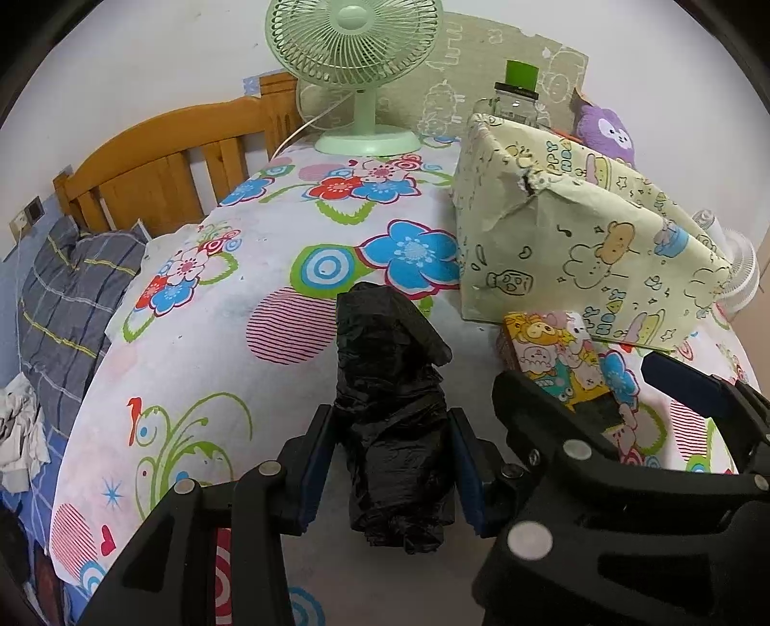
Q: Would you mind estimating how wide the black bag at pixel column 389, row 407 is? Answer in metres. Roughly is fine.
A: Close to 0.04 metres.
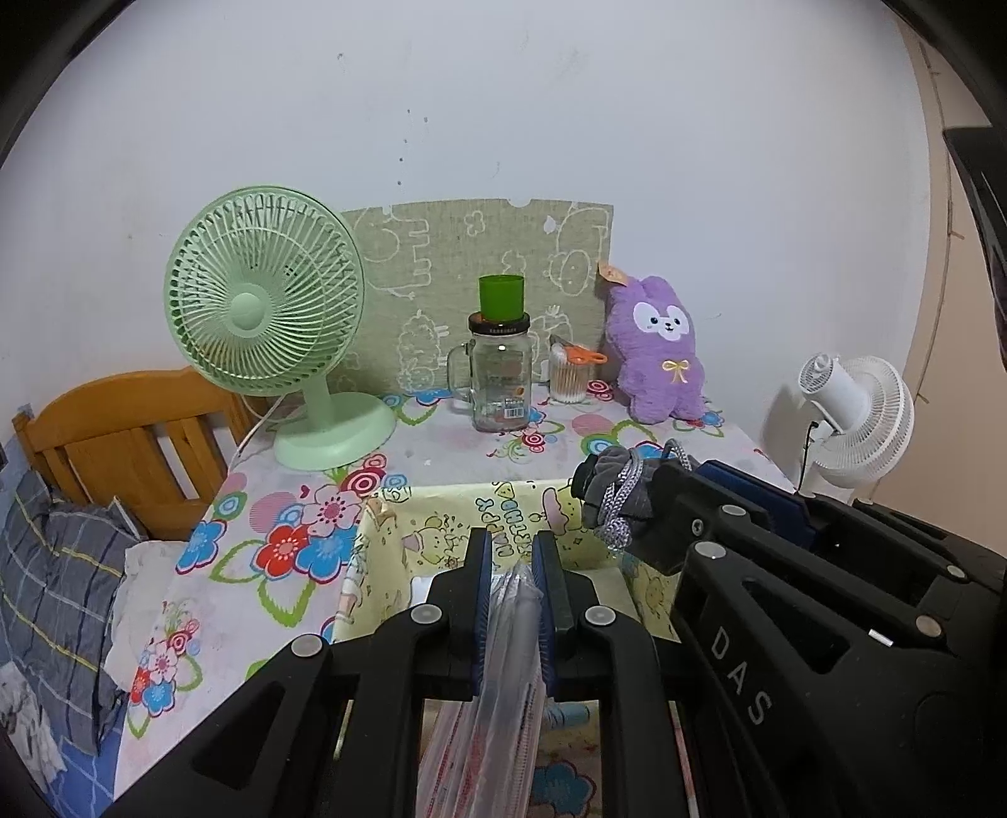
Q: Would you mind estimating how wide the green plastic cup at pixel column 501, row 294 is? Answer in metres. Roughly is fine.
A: Close to 0.05 metres.
